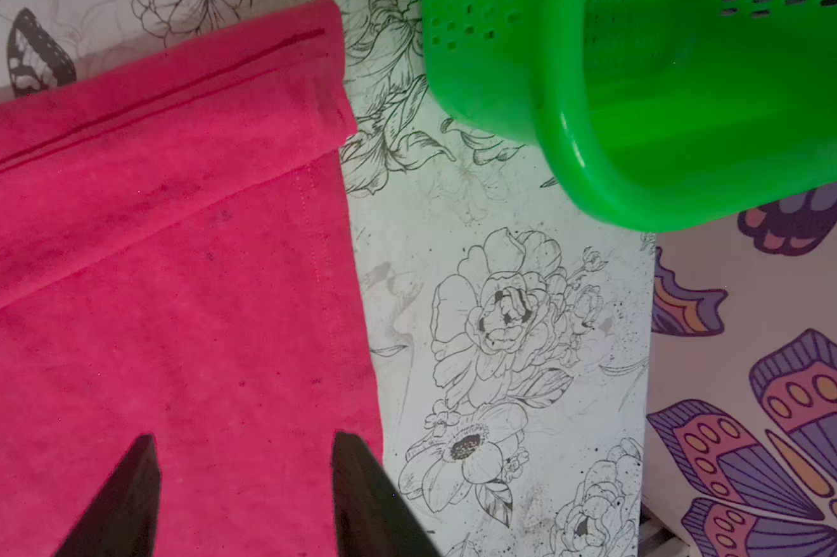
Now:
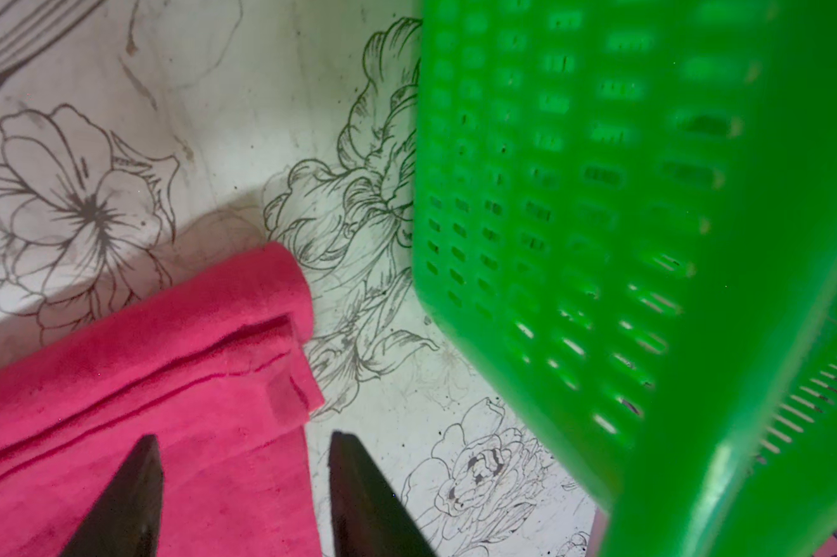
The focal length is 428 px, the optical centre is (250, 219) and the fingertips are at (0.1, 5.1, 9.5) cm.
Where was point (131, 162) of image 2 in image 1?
out of view
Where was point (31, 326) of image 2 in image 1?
[160, 44]
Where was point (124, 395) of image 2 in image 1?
[217, 76]
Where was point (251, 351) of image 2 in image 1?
[300, 50]
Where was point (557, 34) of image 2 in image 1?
out of view
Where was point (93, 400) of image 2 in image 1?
[198, 76]
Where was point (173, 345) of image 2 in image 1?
[253, 47]
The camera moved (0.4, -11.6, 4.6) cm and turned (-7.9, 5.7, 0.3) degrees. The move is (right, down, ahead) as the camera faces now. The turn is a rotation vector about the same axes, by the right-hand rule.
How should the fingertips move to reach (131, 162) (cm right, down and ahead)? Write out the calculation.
In image 1: out of view, so can't triangulate
Depth by eye: about 11.2 cm
Right of the camera = (x - centre x) * depth / focal length = (131 - 250) * 11.2 / 428 = -3.1 cm
Down from the camera = (y - centre y) * depth / focal length = (162 - 219) * 11.2 / 428 = -1.5 cm
Offset = (right, down, depth) - fingertips = (-3.1, -1.5, 11.2) - (0.1, 5.1, 9.5) = (-3.2, -6.6, 1.7) cm
Would the fingertips close on that exact spot? no
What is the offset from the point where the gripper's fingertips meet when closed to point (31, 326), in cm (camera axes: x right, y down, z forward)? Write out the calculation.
In image 1: (160, 44)
Lens distortion: small
With the camera's turn undone = (160, 44) rotated by (7.9, -5.7, -0.3) degrees = (105, -35)
Parallax in y = -35 - 326 = -361 px
Pixels from centre = -35 - 219 = -254 px
Depth = (focal length * move down - pixels from centre * move ahead) / parallax = (428 * (-11.6) - (-254) * 4.6) / (-361) = (-4964.8 - (-1168.4)) / (-361) = -3796.4 / (-361) = 10.5 cm
Right of the camera = (x - centre x) * depth / focal length = (31 - 250) * 10.5 / 428 = -5.4 cm
Down from the camera = (y - centre y) * depth / focal length = (326 - 219) * 10.5 / 428 = 2.6 cm
Offset = (right, down, depth) - fingertips = (-5.4, 2.6, 10.5) - (0.1, 5.1, 9.5) = (-5.5, -2.5, 1.0) cm
Would the fingertips close on that exact spot? no
